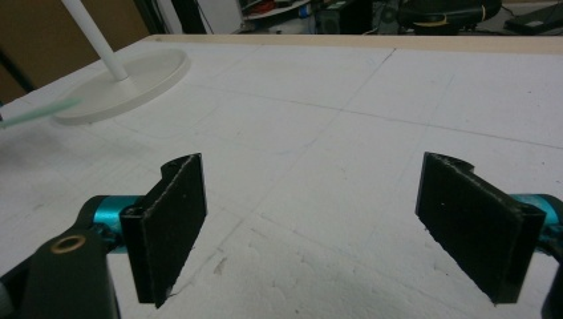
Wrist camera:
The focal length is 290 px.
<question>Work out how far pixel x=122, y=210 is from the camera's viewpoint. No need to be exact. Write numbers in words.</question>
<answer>seven centimetres</answer>
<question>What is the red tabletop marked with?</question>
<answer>The tabletop is white, not red; it has faint lines on it.</answer>
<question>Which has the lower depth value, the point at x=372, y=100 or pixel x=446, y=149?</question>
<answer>pixel x=446, y=149</answer>
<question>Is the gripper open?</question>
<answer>Yes, it's open.</answer>
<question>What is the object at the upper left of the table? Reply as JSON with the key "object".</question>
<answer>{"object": "round white base with a pole"}</answer>
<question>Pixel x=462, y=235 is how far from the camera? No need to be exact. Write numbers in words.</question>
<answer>eight centimetres</answer>
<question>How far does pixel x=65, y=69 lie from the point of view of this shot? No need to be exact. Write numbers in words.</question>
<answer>one hundred thirty-eight centimetres</answer>
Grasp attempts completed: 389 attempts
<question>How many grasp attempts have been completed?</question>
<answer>389 grasp attempts have been completed.</answer>
